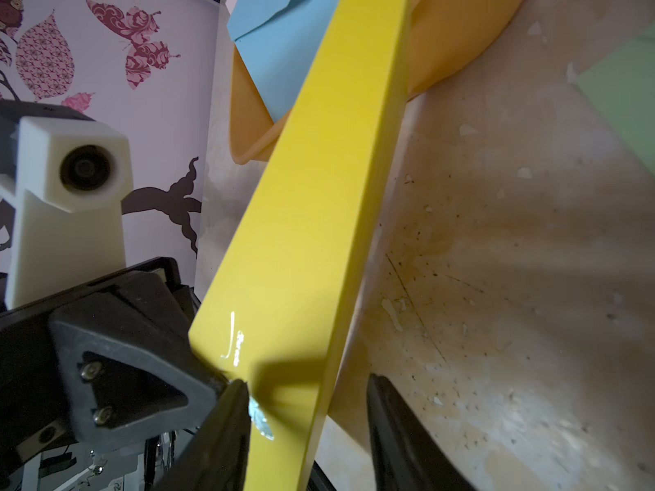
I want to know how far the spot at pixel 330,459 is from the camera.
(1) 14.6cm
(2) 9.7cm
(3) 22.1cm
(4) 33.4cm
(3) 22.1cm
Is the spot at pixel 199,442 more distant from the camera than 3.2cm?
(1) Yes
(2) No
(1) Yes
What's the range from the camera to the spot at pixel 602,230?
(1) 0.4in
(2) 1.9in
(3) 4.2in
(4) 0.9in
(3) 4.2in
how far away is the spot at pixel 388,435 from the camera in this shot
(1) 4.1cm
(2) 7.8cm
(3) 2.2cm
(2) 7.8cm
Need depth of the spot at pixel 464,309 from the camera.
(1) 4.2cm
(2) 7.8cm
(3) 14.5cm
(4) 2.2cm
(3) 14.5cm
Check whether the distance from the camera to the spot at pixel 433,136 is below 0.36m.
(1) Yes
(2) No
(1) Yes
